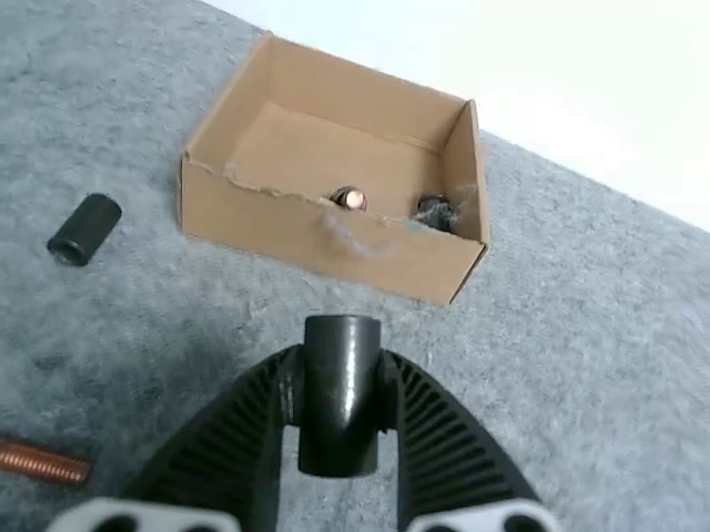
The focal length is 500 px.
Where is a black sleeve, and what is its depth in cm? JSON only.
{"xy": [340, 382], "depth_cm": 11.8}
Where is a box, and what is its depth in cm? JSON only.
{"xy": [255, 223], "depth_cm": 24.4}
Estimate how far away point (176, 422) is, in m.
0.194
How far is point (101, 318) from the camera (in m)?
0.215
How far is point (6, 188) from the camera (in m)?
0.247
